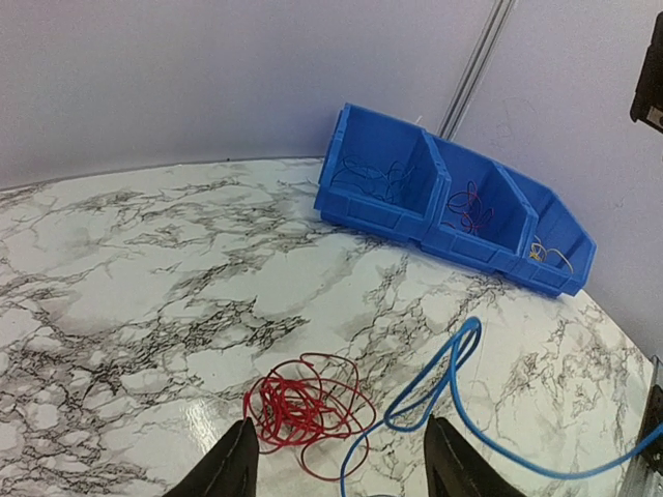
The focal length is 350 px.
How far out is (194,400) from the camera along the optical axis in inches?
9.53

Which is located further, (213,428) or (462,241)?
(462,241)

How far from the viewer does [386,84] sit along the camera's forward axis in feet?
2.09

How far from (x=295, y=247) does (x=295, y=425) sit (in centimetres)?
21.9

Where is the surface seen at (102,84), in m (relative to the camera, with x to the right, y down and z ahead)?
(-0.314, -0.227, 0.354)

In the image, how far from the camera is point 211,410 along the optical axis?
0.24m

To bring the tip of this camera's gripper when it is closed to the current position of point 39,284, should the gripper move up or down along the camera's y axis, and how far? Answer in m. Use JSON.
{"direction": "up", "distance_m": 0.025}

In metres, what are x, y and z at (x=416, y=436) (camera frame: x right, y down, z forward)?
(0.069, 0.158, 0.273)

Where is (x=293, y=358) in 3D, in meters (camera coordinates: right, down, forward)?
(-0.040, 0.092, 0.302)

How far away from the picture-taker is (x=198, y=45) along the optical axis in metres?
0.40

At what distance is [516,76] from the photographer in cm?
65.9

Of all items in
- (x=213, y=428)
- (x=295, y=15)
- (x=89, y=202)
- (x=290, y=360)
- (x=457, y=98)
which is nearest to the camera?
(x=213, y=428)

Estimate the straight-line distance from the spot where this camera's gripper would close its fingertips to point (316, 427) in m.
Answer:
0.18

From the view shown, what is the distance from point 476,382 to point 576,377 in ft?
0.62

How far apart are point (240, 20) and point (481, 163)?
1.570ft

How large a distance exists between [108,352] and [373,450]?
235 millimetres

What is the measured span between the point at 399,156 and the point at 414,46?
23.9 centimetres

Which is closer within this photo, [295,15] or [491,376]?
[491,376]

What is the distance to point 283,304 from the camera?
0.35 m

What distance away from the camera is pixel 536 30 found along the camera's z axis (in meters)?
0.58

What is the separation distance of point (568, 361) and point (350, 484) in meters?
0.36

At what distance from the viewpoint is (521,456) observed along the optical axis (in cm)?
27.6

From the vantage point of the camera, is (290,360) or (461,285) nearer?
(290,360)

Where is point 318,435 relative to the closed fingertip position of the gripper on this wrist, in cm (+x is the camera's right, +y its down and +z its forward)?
(-1.5, 8.0, 14.3)

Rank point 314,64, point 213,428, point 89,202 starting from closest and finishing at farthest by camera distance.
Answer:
point 213,428 < point 89,202 < point 314,64

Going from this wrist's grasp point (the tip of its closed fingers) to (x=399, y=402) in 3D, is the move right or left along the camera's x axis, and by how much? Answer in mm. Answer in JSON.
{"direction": "right", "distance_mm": 54}

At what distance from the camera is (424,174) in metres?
0.49
